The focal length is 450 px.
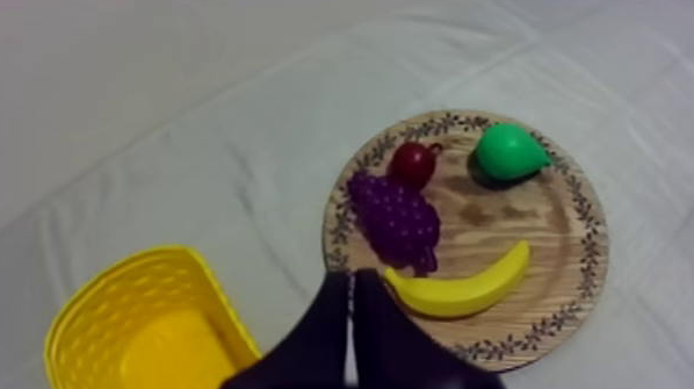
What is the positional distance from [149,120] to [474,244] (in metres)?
0.47

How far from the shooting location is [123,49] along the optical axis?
506mm

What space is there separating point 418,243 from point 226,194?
246mm

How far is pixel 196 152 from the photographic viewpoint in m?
0.58

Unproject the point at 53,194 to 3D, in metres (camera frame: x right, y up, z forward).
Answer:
(-0.436, -0.001, 0.566)

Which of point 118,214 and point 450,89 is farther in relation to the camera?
point 450,89

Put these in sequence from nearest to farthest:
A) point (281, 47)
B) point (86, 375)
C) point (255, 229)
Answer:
point (86, 375) → point (255, 229) → point (281, 47)

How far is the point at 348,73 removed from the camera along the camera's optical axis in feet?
2.08

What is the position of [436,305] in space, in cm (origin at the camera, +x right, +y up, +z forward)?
(8.6, -10.7, 41.7)

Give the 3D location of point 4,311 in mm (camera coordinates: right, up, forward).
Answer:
(-472, -163, 470)

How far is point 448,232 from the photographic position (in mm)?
492

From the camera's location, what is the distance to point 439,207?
0.51 metres

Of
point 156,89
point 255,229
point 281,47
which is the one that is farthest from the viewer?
point 281,47

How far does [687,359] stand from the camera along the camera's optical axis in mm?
375

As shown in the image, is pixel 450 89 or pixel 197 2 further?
pixel 450 89

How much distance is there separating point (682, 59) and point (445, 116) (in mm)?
513

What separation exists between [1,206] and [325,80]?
0.53 meters

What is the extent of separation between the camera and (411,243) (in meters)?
0.44

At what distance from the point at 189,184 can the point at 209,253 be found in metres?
0.11

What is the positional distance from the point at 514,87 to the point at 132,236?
21.93 inches

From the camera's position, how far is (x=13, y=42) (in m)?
0.41

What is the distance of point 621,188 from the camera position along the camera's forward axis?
500 millimetres

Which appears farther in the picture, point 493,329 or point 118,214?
point 118,214
